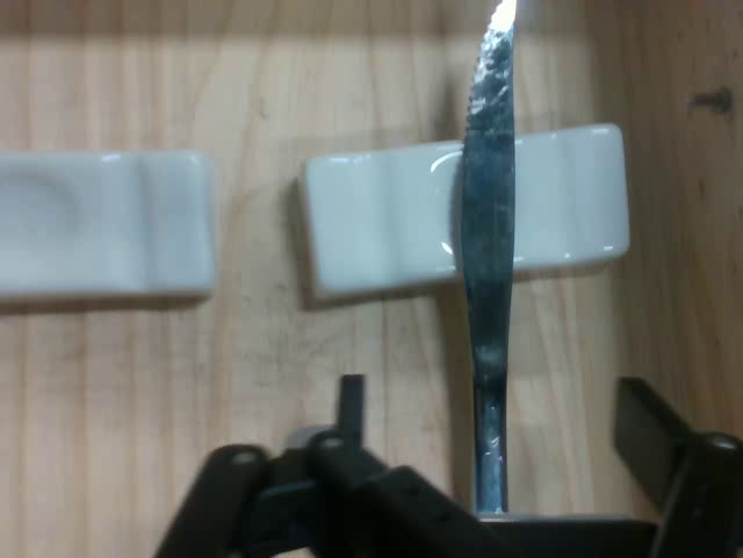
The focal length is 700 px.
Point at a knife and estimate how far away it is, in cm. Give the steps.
Pixel: (489, 167)
Endpoints: (460, 256), (513, 257)
Span in pixels = √((513 − 460)² + (257 − 256)²) = 53 px
Real span ≈ 1.7 cm
Depth = focal length × real span ÷ span in pixels = 700 × 1.7 ÷ 53 = 22.5 cm
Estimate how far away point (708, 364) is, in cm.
24.9
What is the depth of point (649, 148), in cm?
25.8
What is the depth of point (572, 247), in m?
0.238
